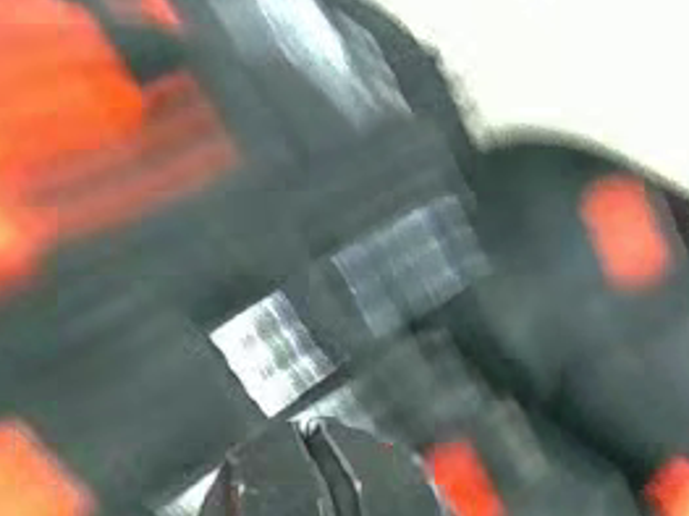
<question>Which is nearest the camera out of the spot at x=24, y=61 and the spot at x=108, y=273?</question>
<answer>It's the spot at x=108, y=273.</answer>
<question>the spot at x=454, y=360 vs the spot at x=517, y=213, which is further away</question>
<answer>Looks like the spot at x=517, y=213.</answer>
<question>How far away from the viewer does the spot at x=179, y=417 sit?</question>
<answer>6.6 inches or so.</answer>
<question>Give me the range from the camera to the spot at x=48, y=242.</question>
<answer>About 7.4 inches.</answer>
